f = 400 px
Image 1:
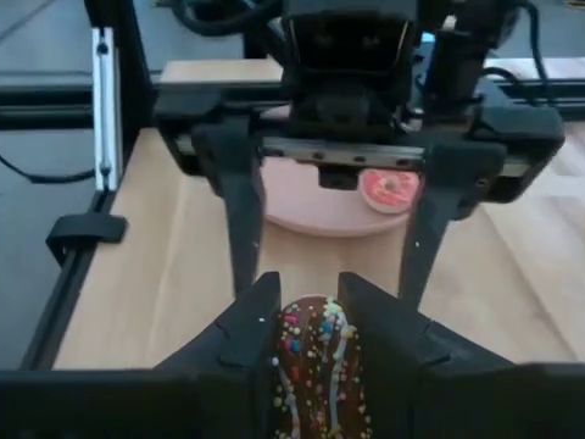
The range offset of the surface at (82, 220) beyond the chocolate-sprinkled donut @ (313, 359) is 23 centimeters.
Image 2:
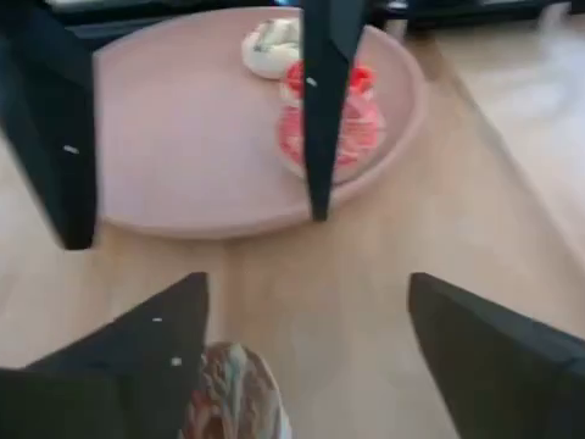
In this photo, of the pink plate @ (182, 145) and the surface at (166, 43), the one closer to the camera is the pink plate @ (182, 145).
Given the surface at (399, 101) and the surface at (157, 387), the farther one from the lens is the surface at (399, 101).
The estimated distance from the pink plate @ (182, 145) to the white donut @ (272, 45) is 8 centimeters.
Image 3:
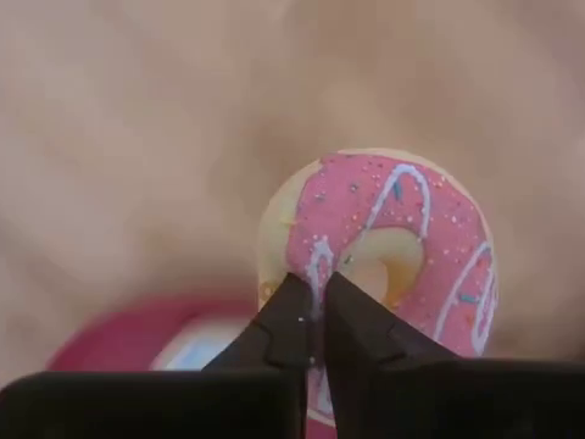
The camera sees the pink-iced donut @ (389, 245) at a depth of 12 centimeters.
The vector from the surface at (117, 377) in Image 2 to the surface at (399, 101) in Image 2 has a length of 19 centimeters.
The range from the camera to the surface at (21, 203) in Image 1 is 155 centimeters.
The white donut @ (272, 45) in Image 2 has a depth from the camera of 24 centimeters.
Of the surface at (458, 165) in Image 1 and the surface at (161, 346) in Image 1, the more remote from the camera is the surface at (161, 346) in Image 1.
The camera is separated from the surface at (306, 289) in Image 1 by 29 centimeters.
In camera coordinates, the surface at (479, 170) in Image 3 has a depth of 21 centimeters.
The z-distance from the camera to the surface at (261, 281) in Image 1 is 10 centimeters.
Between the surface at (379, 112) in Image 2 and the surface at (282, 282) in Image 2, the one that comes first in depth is the surface at (282, 282) in Image 2.
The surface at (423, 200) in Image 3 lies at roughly 13 centimeters from the camera.
